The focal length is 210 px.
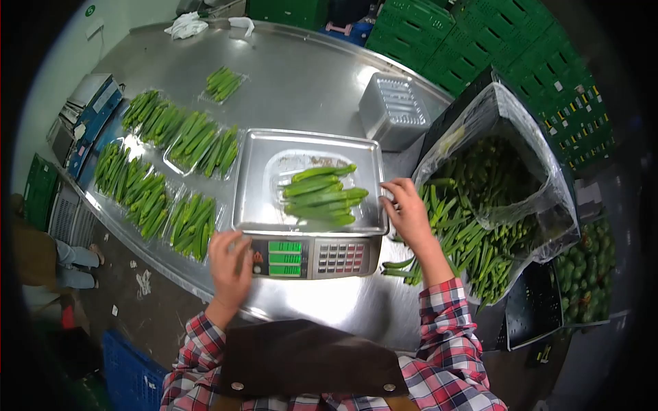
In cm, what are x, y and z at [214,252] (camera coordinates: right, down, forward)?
(-18.9, 7.4, 29.3)

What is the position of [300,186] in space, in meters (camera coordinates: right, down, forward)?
(-0.067, -0.041, 0.423)

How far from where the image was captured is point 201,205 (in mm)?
461

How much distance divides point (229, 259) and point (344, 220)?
23.7 centimetres

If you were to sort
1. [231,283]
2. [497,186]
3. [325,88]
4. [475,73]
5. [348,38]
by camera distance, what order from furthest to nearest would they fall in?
[348,38]
[475,73]
[325,88]
[497,186]
[231,283]

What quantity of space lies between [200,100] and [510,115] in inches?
34.11

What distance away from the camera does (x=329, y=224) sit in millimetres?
424

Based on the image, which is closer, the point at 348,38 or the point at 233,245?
the point at 233,245

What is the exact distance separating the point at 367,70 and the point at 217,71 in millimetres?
590

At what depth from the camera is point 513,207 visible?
430 millimetres

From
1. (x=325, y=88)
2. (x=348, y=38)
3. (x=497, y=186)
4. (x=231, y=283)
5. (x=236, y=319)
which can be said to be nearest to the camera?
(x=231, y=283)

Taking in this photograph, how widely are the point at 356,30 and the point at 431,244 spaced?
218.2 cm

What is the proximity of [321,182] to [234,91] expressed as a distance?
0.489 metres

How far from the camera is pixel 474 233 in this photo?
1.828ft

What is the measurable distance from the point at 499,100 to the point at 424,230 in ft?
1.108

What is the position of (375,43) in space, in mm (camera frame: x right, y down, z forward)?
(363, -1400, 1393)

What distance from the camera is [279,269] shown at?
1.494 feet

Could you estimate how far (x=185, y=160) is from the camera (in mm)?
442

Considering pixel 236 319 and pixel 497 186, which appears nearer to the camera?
pixel 236 319

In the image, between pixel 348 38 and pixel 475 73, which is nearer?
pixel 475 73

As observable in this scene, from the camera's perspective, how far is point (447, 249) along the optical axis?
585mm

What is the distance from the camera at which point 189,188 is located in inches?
18.95

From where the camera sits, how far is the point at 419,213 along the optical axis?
0.336m
